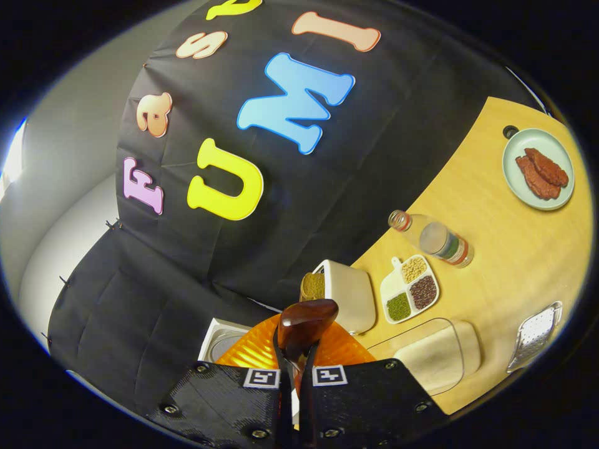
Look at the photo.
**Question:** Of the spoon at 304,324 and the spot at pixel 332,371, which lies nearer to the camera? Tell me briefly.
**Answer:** The spot at pixel 332,371 is closest.

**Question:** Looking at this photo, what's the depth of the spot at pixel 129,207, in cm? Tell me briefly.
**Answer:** 77.2 cm.

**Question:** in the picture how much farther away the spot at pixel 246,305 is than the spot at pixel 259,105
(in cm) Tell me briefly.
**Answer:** The spot at pixel 246,305 is farther by 46.5 cm.

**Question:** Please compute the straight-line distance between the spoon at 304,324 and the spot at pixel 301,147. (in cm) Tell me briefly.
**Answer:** approx 61.6 cm

